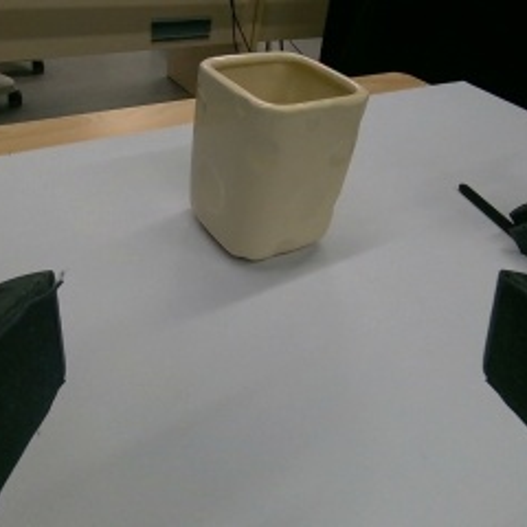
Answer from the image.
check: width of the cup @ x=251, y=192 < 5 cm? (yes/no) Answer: no
